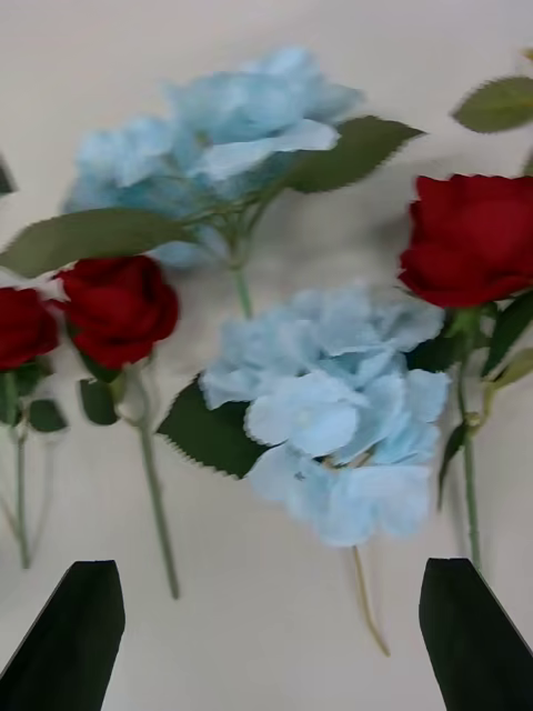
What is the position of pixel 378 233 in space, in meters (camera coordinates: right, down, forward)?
(0.075, -0.079, 0.279)

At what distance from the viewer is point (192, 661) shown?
41.2 cm

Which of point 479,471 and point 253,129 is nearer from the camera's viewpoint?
point 253,129

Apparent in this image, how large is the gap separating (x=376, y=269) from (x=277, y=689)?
37.0cm

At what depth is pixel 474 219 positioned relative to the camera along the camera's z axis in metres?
0.207

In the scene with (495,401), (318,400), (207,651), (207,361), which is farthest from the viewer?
(207,651)

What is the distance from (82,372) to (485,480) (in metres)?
0.332

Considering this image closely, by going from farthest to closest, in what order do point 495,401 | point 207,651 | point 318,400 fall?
1. point 207,651
2. point 495,401
3. point 318,400

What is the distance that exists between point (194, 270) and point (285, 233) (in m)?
0.076

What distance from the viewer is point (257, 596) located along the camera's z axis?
1.211 ft

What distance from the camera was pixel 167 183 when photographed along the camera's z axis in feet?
0.833

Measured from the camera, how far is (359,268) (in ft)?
0.944

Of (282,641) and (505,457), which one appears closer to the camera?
(505,457)

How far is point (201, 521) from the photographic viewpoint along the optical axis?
1.230 ft

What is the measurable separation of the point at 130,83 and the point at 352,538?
13.57 inches

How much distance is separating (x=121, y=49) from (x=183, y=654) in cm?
52.2

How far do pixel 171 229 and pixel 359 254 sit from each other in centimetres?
12.1

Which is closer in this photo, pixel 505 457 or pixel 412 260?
pixel 412 260

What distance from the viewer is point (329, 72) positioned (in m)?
0.271

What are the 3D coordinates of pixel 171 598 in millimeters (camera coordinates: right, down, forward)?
(-83, 226, 405)

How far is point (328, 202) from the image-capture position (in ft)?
0.941

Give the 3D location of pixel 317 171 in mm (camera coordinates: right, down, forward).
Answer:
(33, -110, 257)

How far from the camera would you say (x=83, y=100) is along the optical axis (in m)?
0.337
